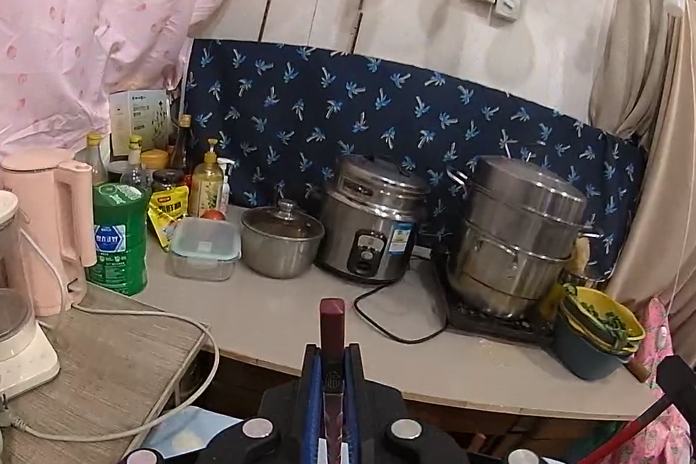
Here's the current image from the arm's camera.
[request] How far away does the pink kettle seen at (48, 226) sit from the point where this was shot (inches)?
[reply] 17.0 in
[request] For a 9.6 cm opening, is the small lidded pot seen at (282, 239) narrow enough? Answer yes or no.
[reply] No
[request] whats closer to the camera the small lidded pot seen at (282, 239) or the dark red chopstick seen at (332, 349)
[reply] The dark red chopstick
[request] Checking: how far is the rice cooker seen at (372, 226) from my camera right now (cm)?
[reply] 80.8 cm
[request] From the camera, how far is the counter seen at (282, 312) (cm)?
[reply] 71.5 cm
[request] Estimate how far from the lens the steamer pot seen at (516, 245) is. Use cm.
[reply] 69.5 cm
